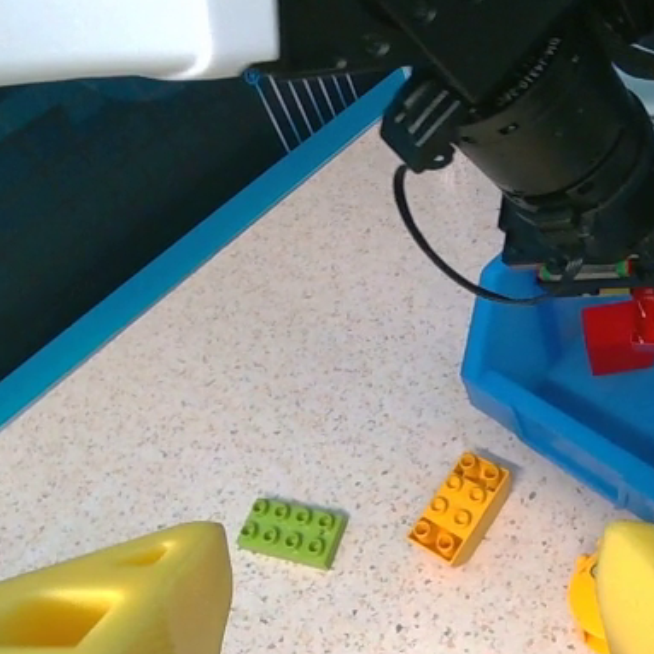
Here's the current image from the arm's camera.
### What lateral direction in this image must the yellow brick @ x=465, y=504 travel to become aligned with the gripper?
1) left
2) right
1) left

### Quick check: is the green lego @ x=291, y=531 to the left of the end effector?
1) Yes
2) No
1) Yes

